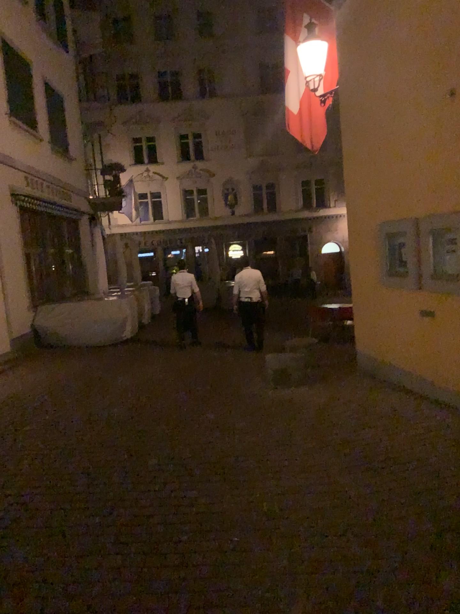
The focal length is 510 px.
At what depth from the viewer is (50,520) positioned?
3.04 metres

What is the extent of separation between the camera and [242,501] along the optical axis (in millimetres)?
3166

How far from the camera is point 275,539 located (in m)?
2.70

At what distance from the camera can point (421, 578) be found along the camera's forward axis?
7.60 ft

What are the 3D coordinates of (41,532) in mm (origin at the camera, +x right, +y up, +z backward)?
(-1073, -1322, -2906)

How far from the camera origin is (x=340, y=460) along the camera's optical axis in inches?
145

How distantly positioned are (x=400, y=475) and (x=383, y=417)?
1153 mm

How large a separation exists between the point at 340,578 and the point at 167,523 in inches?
41.1

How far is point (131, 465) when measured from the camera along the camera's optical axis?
3807 millimetres

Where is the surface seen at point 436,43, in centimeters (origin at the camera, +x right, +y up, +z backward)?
(177, 220, -436)

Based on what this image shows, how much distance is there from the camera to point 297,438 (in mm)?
4219

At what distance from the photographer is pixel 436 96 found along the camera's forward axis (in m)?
4.46

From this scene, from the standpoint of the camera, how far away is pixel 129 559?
2611 millimetres

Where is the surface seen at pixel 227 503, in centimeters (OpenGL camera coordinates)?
(-1, -125, -314)
